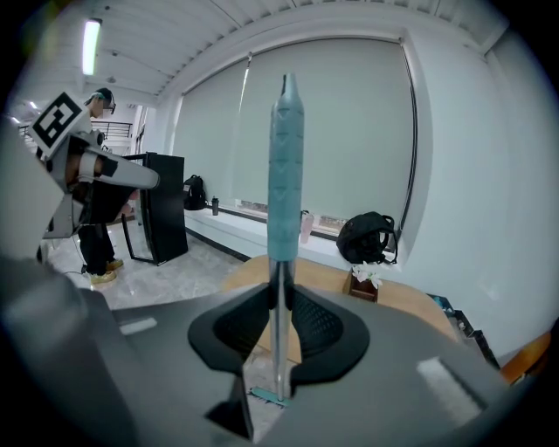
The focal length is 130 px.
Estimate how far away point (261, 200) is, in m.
1.333
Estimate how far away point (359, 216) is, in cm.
89.6
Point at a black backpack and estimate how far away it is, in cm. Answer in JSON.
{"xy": [195, 195], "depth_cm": 160.4}
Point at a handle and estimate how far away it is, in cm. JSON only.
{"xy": [288, 113], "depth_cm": 7.0}
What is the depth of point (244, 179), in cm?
136.4
